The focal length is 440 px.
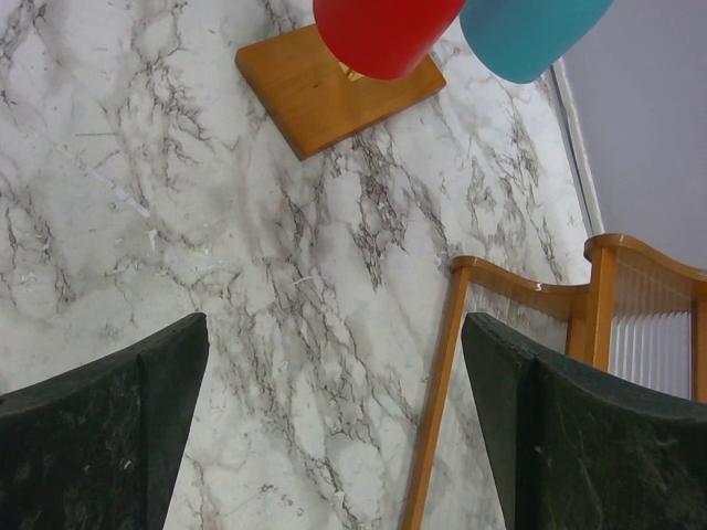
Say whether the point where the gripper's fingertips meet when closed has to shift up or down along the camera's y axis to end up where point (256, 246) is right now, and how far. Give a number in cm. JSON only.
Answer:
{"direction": "up", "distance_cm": 3.7}

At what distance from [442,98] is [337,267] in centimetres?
26.2

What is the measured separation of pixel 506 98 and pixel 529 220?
170 millimetres

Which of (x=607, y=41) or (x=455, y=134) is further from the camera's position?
(x=607, y=41)

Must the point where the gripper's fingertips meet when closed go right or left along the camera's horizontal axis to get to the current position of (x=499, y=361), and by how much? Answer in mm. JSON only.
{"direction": "right", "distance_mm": 45}

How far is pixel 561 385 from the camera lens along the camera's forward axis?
0.084 metres

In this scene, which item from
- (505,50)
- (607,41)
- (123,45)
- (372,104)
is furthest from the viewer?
(607,41)

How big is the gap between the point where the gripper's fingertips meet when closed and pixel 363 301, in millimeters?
280

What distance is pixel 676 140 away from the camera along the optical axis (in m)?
0.514

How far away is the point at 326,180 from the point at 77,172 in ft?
0.715

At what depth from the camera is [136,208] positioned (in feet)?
1.201

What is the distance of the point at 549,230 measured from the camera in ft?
1.812

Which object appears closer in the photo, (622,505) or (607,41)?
(622,505)

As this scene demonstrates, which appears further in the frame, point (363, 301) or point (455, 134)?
point (455, 134)

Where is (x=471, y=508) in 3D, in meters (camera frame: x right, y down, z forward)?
(0.113, 0.237, 0.423)

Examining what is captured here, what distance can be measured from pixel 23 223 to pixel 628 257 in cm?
47.6

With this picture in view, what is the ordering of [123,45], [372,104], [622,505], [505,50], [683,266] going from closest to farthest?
[622,505]
[505,50]
[683,266]
[123,45]
[372,104]

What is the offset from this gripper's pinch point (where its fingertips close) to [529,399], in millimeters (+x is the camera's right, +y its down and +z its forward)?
(45, 11, -54)

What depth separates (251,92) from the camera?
0.431 m

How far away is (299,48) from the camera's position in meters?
0.440

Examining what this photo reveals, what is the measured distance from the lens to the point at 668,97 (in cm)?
51.9

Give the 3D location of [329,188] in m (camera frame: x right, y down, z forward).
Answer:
(-0.026, -0.080, 0.441)

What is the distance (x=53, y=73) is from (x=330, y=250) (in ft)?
0.924

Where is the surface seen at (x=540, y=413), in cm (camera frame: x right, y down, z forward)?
(3.9, 3.1, 9.0)

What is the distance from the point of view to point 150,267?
0.360 meters

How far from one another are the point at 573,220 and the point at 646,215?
8.6cm

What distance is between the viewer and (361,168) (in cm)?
46.1
